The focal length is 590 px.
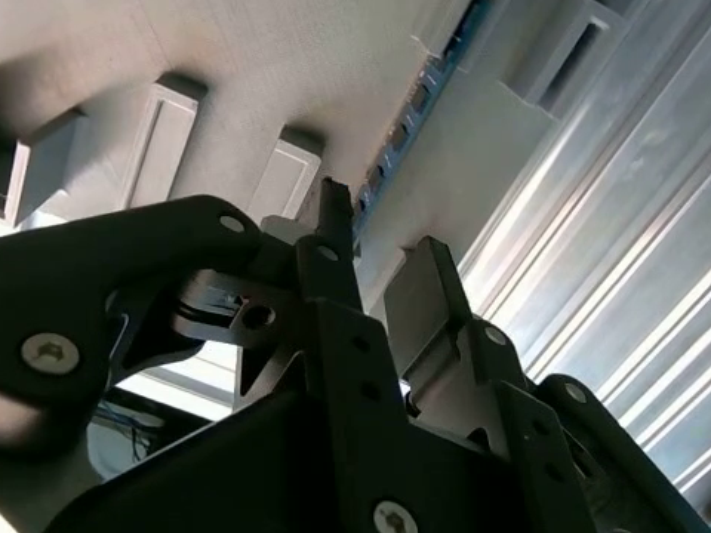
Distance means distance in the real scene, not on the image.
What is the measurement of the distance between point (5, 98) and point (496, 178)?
18.9 centimetres

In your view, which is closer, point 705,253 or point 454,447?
point 454,447

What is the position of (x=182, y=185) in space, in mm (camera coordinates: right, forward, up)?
(-69, 231, 32)

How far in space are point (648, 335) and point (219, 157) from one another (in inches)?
8.22

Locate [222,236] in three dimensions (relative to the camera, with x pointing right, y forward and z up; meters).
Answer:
(-0.025, 0.108, 0.006)

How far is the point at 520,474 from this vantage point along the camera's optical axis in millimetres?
86

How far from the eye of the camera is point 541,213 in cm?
24.5

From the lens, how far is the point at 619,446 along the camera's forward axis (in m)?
0.11

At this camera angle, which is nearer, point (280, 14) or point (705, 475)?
point (280, 14)

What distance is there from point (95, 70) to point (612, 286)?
0.23 m

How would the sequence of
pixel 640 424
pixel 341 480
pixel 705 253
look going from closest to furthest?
pixel 341 480
pixel 705 253
pixel 640 424

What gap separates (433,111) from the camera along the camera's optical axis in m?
0.22

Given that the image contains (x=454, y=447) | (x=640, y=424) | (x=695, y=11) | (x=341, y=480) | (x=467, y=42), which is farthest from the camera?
(x=640, y=424)

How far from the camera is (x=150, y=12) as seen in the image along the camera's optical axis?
0.20 m

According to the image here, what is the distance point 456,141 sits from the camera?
0.23 m

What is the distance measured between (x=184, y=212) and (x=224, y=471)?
0.178 ft

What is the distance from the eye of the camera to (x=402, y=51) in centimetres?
20.7

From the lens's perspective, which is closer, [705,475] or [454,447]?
[454,447]

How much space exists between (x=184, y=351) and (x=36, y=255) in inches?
1.50

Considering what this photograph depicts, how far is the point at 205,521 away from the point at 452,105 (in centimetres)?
18.5

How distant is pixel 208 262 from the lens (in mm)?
104

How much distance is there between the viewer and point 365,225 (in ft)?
0.79

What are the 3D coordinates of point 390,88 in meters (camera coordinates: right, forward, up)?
(0.012, 0.214, 0.064)
